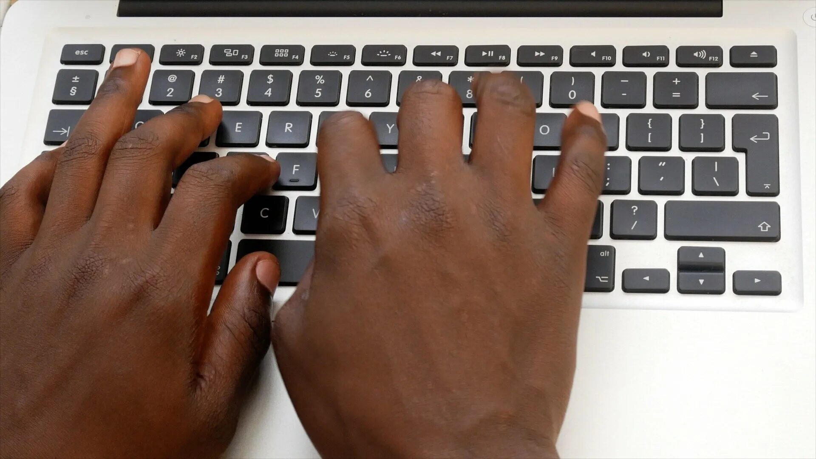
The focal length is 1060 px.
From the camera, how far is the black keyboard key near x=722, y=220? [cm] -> It's about 37.9 cm away.
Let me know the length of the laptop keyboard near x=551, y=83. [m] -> Somewhere around 0.270 m.
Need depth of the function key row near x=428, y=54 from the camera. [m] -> Somewhere near 0.411 m.
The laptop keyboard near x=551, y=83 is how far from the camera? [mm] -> It's about 401 mm away.
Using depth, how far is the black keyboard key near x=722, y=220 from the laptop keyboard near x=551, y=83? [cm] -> Estimated: 8.1 cm.
